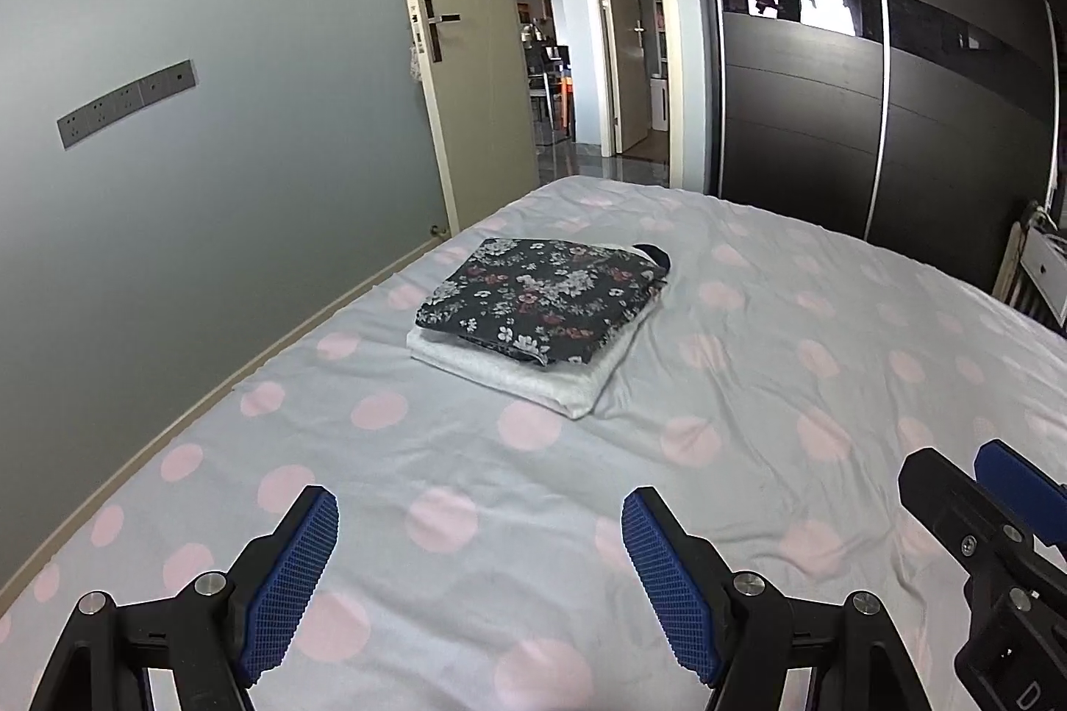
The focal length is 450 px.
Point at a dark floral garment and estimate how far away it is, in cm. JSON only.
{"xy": [542, 301], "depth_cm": 55.0}
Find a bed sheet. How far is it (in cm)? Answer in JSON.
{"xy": [480, 626], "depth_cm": 33.1}
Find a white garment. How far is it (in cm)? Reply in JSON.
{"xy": [566, 387], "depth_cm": 50.0}
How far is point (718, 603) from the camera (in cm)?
8.5
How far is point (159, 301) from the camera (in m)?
1.15
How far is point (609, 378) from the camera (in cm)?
53.9
